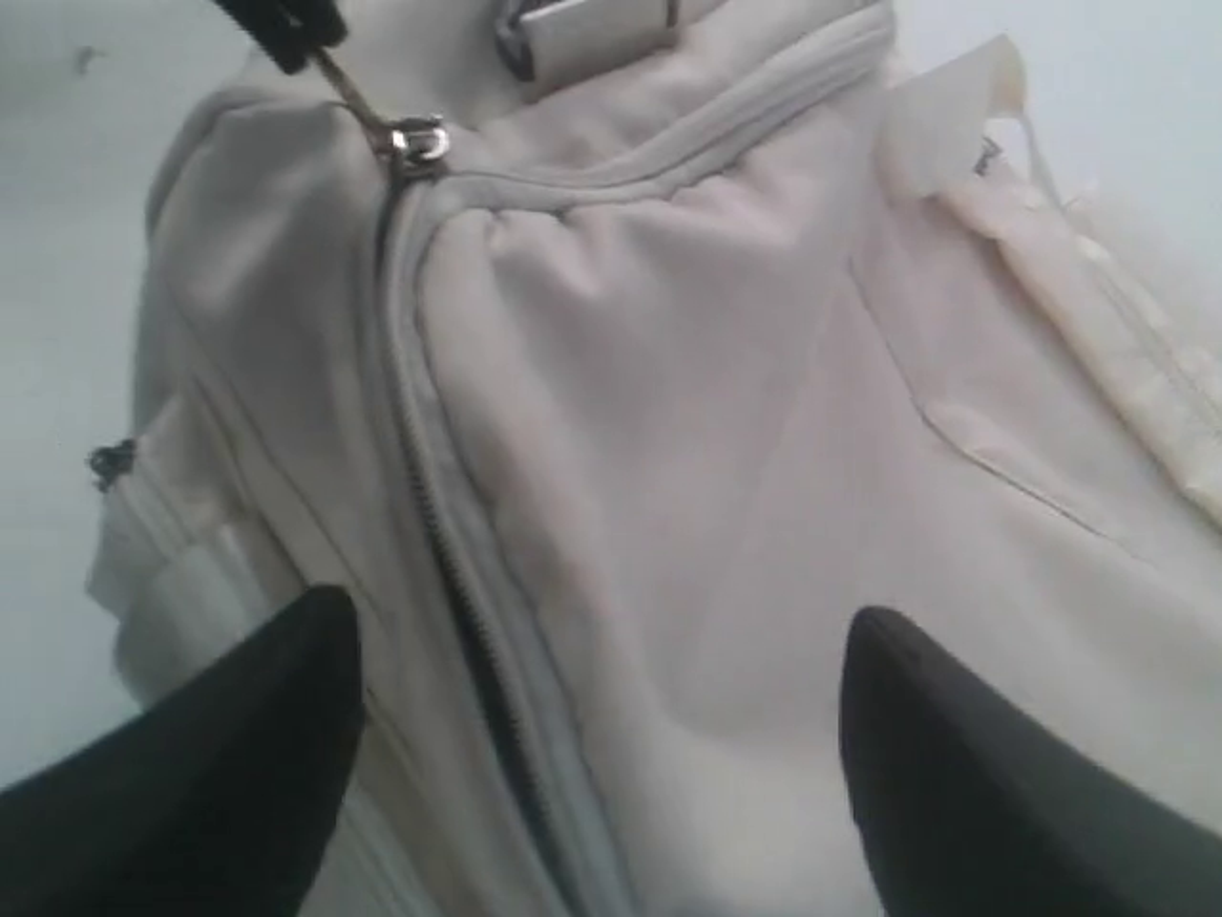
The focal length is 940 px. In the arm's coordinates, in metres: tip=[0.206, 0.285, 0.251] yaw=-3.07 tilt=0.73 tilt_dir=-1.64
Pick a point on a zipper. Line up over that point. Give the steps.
Zipper: at (461, 612)
Spot straight below the gripper: (561, 701)
Gap right in the image ≈ -0.019 m
Gap up in the image ≈ 0.015 m
Image right, in the arm's axes = (cos(yaw), sin(yaw)) = (cos(-3.07), sin(-3.07)) = (-0.997, -0.072)
Image up, in the arm's axes = (-sin(yaw), cos(yaw)) = (0.072, -0.997)
Move = gap right × image right + gap up × image up = -0.019 × (-0.997, -0.072) + 0.015 × (0.072, -0.997) = (0.020, -0.014) m
Target = tip + move = (0.206, 0.285) + (0.020, -0.014) = (0.226, 0.271) m
Distance to move = √(0.020² + (-0.014)²) = 0.024 m
Lined up to begin with (within 0.02 m)? 0.024 ≥ 0.02, so no
